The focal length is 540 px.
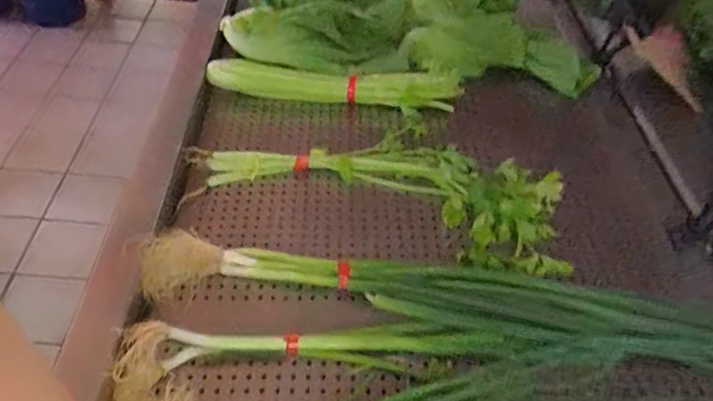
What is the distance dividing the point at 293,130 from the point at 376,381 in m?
0.42

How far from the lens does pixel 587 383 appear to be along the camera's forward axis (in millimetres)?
533

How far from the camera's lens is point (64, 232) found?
137.0 cm

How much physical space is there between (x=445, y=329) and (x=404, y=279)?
7.1cm

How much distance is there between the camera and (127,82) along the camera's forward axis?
75.87 inches

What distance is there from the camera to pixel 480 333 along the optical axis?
572mm

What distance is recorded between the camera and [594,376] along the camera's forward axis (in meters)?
0.54

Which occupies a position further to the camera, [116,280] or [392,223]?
[392,223]

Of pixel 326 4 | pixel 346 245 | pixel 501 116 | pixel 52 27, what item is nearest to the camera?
pixel 346 245

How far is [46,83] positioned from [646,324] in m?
1.94

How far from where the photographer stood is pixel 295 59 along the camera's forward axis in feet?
2.86

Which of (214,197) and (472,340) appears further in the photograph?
(214,197)

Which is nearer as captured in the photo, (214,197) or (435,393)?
(435,393)

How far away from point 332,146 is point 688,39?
67.7 cm

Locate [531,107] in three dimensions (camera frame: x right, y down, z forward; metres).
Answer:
(0.276, -0.146, 0.862)

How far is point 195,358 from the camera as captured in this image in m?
0.57

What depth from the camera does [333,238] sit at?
68.1 centimetres

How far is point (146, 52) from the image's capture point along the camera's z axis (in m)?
1.95

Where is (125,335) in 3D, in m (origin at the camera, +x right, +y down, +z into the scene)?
(-0.234, 0.136, 0.535)

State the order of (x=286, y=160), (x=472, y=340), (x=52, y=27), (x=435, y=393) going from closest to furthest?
(x=435, y=393)
(x=472, y=340)
(x=286, y=160)
(x=52, y=27)

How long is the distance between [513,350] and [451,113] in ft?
1.32

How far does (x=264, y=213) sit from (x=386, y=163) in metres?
0.18

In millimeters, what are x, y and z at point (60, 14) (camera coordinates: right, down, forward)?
(-993, -624, 1804)
